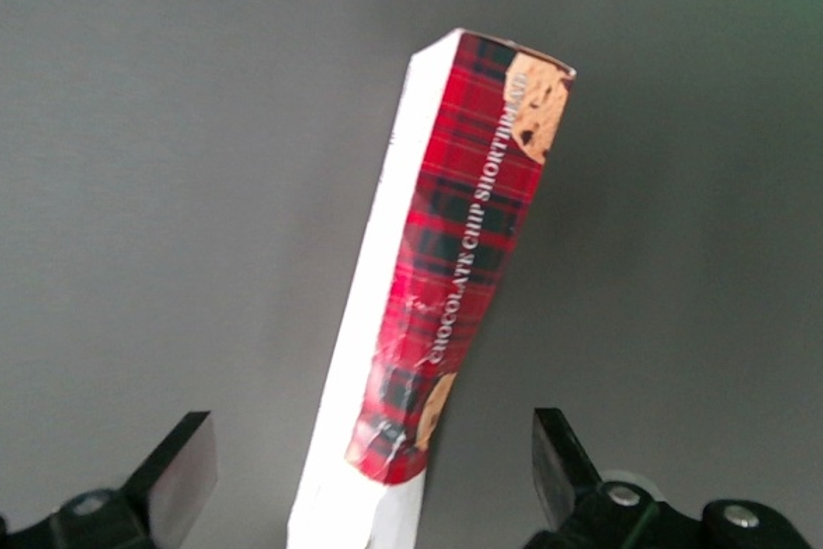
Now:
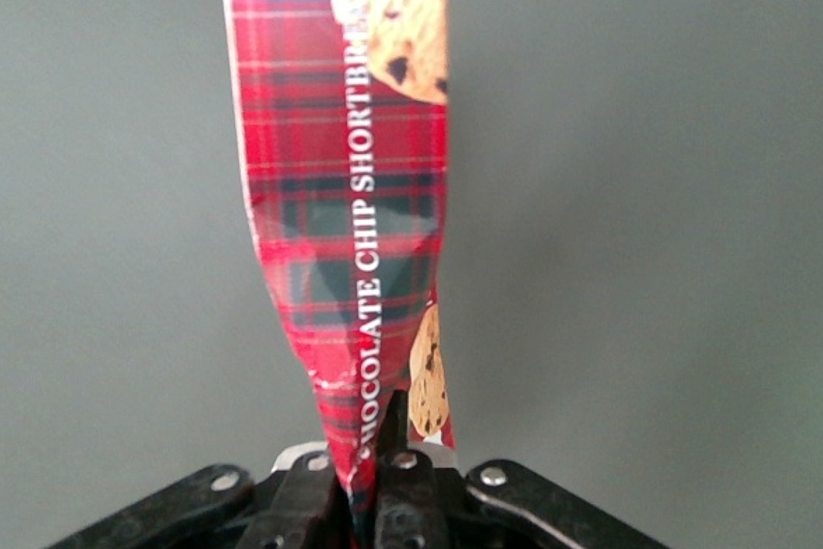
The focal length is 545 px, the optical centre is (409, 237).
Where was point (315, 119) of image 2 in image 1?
moved
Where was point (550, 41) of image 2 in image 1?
out of view
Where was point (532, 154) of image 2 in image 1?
out of view
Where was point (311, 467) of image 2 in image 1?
on the gripper
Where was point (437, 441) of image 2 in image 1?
moved
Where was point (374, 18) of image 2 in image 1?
moved
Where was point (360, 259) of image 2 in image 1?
moved
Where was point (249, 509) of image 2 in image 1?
on the gripper
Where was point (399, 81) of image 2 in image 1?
moved
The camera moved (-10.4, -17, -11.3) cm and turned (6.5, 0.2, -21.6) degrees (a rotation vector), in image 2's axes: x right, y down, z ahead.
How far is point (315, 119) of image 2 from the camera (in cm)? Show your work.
Match in image 1: it moved, so can't triangulate
Estimated depth ≈ 9.6 cm
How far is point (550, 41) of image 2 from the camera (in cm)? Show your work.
Match in image 1: out of view, so can't triangulate
Estimated depth ≈ 32.8 cm
